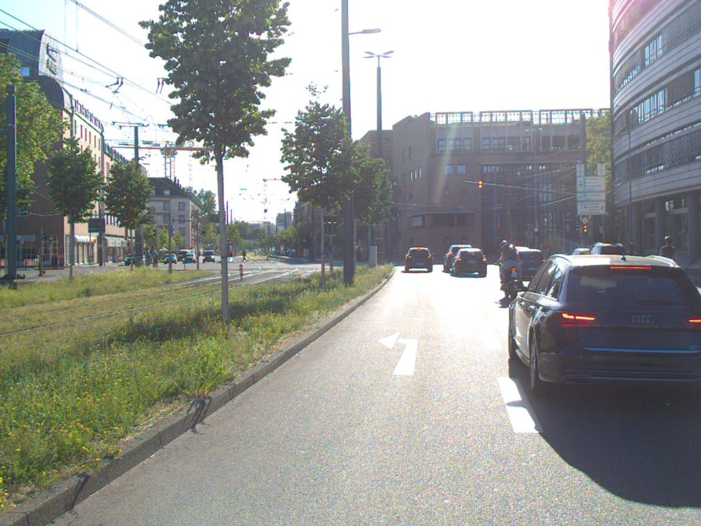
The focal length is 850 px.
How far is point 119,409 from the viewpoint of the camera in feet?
22.3

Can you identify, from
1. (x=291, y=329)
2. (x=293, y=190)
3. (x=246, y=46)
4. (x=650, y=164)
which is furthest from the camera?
(x=650, y=164)

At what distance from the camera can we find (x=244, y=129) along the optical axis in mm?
13811

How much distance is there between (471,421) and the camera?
765cm

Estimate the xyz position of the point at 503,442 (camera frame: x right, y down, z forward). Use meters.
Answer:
(1.24, 1.39, 6.87)

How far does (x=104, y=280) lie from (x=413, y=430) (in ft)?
114

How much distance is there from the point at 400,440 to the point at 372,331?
890 centimetres

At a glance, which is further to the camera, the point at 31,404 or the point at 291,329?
the point at 291,329

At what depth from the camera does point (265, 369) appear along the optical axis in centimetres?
996

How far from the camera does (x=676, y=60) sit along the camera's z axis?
4777cm

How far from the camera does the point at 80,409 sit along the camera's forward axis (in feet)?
23.3

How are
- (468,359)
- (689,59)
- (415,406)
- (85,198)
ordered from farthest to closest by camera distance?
1. (689,59)
2. (85,198)
3. (468,359)
4. (415,406)

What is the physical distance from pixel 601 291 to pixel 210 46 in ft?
24.4

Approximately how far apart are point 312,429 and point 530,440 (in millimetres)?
1873

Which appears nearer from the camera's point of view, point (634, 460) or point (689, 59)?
point (634, 460)

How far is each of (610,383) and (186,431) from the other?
3.75 m

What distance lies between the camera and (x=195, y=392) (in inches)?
320

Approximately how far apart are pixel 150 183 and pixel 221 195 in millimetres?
37081

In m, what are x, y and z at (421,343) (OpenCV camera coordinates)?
(1.13, 1.24, 13.64)

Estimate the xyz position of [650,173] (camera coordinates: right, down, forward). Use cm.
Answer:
(1900, -538, 5309)

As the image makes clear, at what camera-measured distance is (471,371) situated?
10.7 meters

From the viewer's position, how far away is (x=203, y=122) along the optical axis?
13.0 m

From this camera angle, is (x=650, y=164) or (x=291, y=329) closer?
(x=291, y=329)
